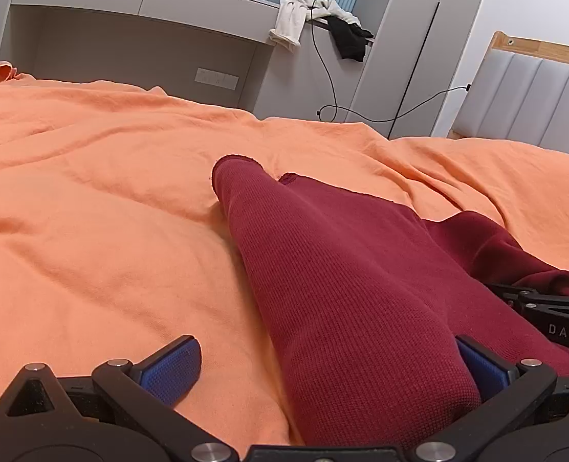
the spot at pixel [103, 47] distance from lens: 1865 millimetres
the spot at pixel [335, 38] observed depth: 1684 millimetres
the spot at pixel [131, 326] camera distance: 162 millimetres
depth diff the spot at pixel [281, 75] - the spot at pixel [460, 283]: 1519 millimetres
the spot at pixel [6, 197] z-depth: 208 millimetres
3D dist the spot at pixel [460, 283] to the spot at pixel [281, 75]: 1707 millimetres
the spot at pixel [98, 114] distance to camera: 465 millimetres
